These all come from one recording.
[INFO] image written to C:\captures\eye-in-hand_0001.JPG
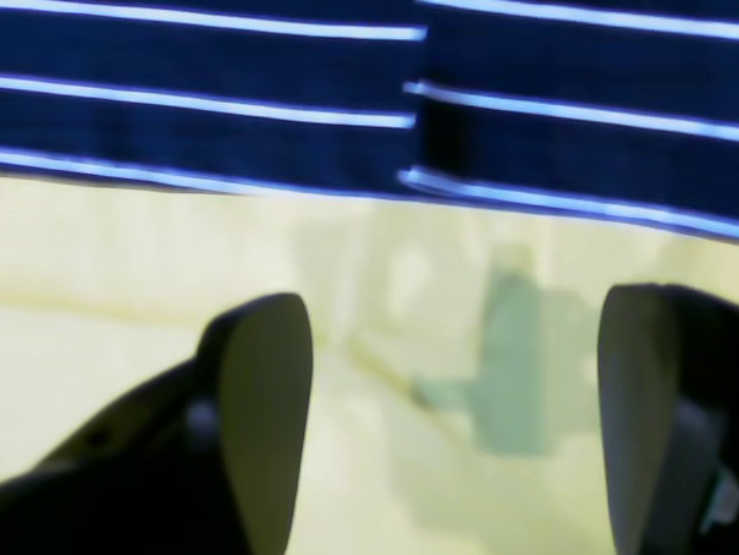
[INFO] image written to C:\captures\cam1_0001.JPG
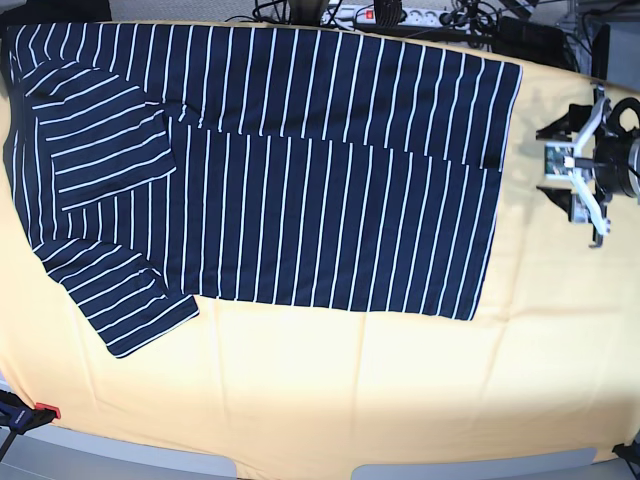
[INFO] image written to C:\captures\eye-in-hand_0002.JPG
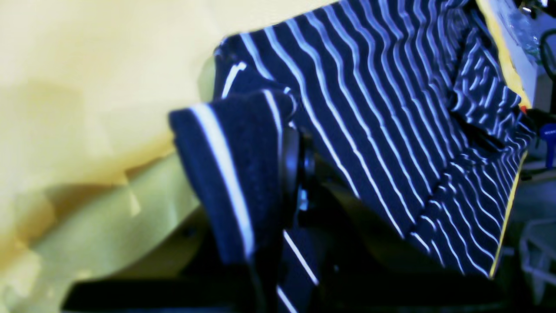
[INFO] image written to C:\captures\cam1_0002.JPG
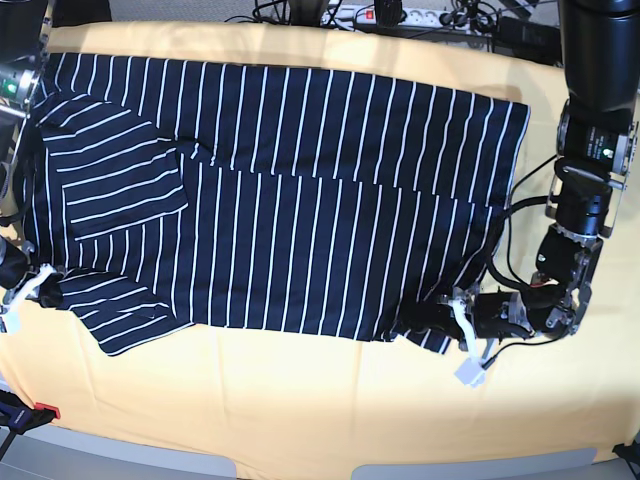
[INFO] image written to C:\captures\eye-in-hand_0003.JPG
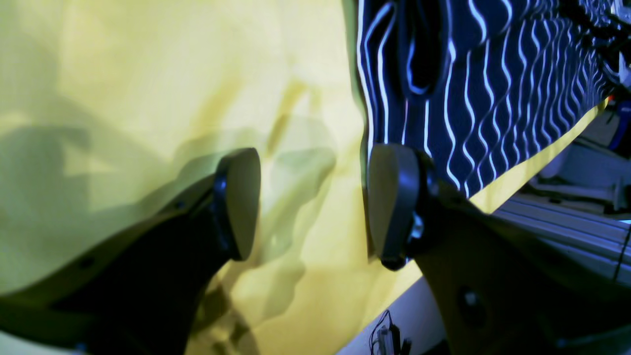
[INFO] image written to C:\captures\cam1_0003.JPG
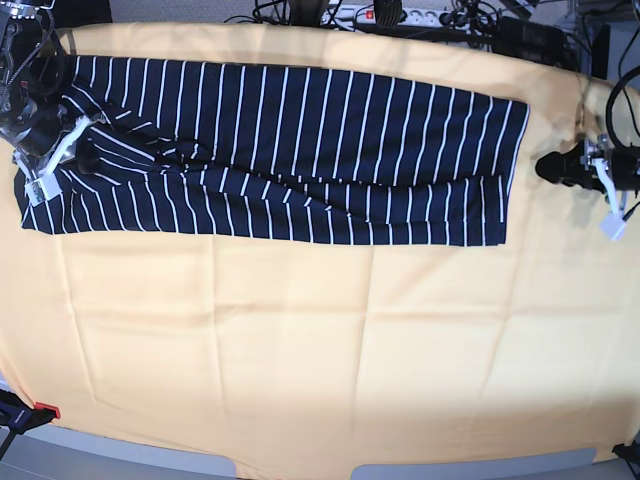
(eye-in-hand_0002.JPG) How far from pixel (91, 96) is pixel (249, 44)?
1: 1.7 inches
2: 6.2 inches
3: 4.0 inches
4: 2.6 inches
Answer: 3: 4.0 inches
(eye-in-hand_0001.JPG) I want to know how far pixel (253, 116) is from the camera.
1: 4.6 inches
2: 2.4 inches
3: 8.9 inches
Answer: 3: 8.9 inches
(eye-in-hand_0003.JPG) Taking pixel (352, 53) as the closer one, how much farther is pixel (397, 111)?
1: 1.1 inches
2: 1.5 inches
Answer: 1: 1.1 inches
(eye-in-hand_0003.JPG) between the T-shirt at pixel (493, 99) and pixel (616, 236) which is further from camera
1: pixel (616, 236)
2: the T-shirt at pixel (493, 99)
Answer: 1: pixel (616, 236)
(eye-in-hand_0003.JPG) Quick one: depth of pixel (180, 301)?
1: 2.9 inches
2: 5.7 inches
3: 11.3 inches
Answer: 1: 2.9 inches
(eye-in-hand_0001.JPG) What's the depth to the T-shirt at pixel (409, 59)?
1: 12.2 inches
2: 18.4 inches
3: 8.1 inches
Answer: 3: 8.1 inches
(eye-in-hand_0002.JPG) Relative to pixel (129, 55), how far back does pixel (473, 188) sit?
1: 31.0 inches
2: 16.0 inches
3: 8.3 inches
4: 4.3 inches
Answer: 3: 8.3 inches
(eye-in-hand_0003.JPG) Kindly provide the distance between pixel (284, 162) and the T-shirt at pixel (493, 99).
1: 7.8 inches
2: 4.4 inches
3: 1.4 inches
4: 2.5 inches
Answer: 1: 7.8 inches
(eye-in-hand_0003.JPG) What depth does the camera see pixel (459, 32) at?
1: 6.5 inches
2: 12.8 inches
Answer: 1: 6.5 inches
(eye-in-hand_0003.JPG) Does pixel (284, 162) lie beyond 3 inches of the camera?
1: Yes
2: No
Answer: 1: Yes
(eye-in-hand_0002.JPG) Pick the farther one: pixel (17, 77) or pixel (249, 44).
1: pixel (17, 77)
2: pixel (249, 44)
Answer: 2: pixel (249, 44)
